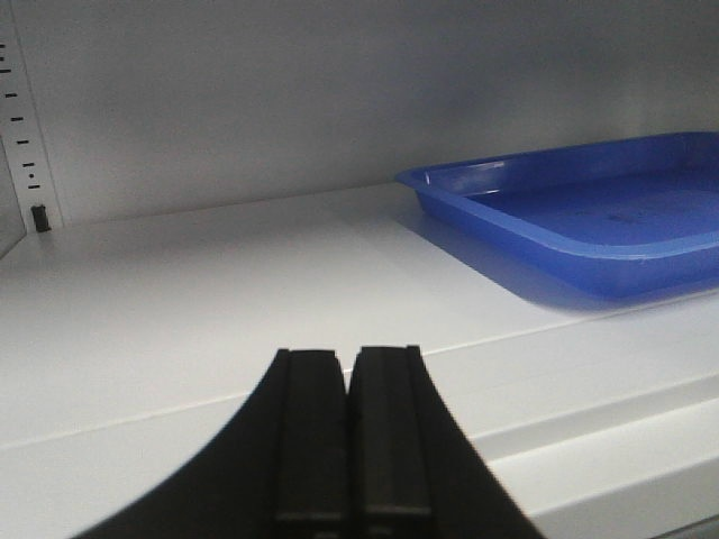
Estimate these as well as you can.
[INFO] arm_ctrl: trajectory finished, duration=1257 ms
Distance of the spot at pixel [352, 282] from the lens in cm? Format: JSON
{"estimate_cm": 32.2}
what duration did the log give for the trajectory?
The log gives a trajectory duration of 1257 ms.
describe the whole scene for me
A wrist camera looks across a white shelf with a plain grey-white back panel. A shallow blue tray sits on the right, partly cut off by the frame, and the left side of the shelf is empty. Dark gripper fingers are at the bottom centre, and a slotted upright strip is at the far left.
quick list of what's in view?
Blue tray, white shelf, slotted upright strip, dark gripper fingers
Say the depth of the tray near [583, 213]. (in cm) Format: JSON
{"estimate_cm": 41.2}
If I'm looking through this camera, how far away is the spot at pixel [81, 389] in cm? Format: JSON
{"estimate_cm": 23.1}
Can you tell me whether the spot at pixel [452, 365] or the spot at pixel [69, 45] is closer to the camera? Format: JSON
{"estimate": "spot at pixel [452, 365]"}
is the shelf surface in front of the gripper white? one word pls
Yes
